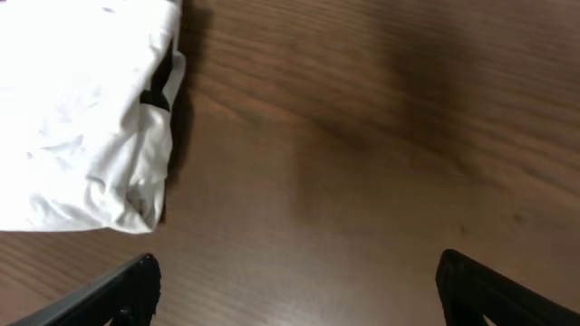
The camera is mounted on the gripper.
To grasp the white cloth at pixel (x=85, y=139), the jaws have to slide left.
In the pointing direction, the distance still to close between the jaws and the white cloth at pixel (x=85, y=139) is 4 inches.
